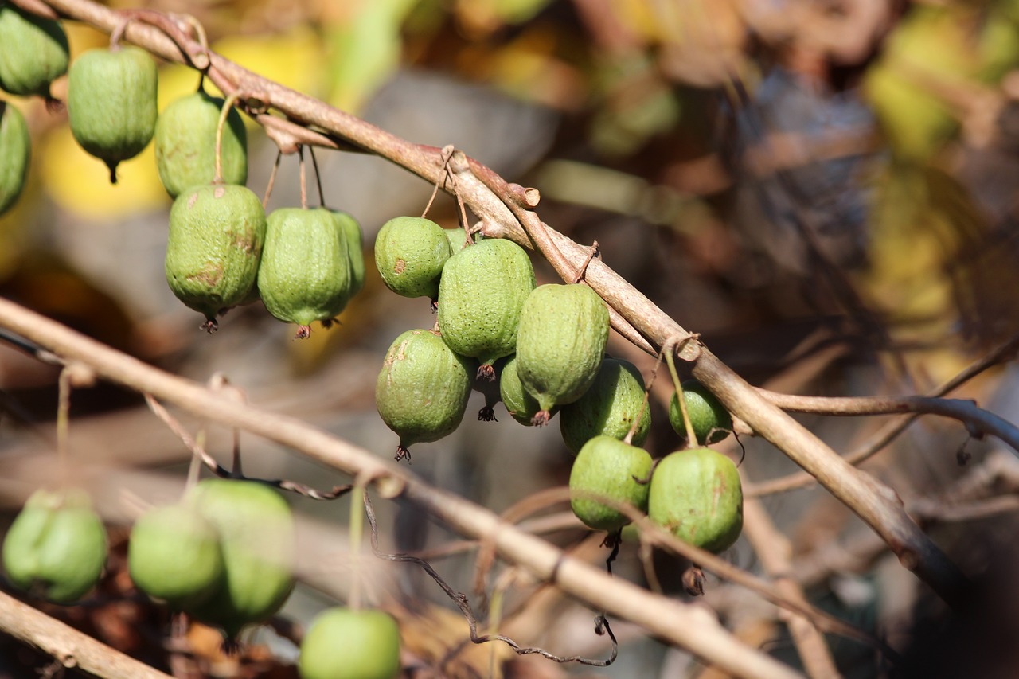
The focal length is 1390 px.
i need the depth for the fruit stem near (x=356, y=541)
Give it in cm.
around 26.8 cm
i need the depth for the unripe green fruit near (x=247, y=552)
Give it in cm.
around 27.0 cm
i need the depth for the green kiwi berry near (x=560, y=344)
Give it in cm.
around 24.4 cm
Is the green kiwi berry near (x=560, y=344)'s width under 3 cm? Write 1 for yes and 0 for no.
1
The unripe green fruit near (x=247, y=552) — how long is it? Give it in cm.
around 2.8 cm
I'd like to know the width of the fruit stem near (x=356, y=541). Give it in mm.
around 2 mm
